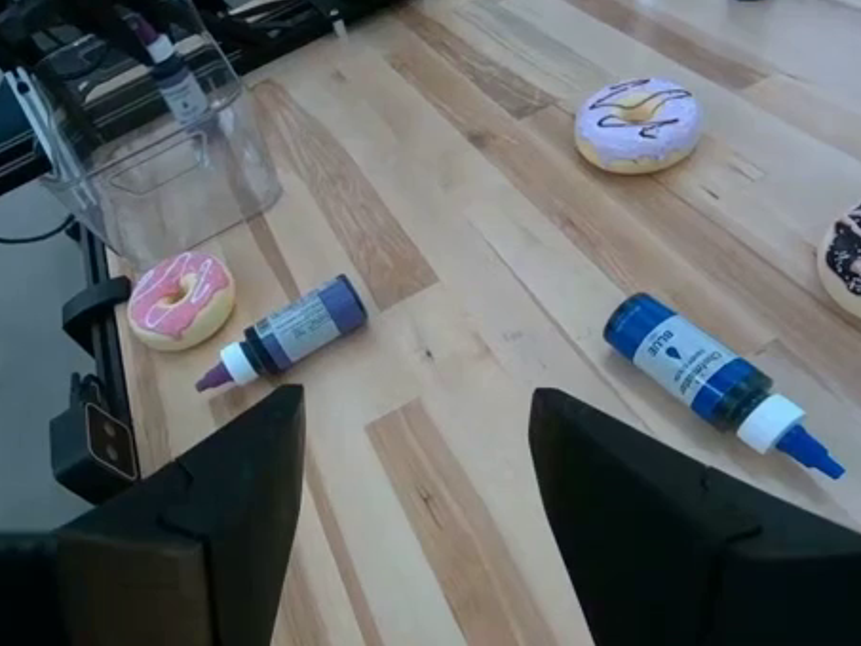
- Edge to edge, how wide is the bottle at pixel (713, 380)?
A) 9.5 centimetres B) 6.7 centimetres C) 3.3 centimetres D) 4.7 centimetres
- C
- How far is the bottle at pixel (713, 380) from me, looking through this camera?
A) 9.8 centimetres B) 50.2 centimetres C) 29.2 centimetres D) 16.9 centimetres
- C
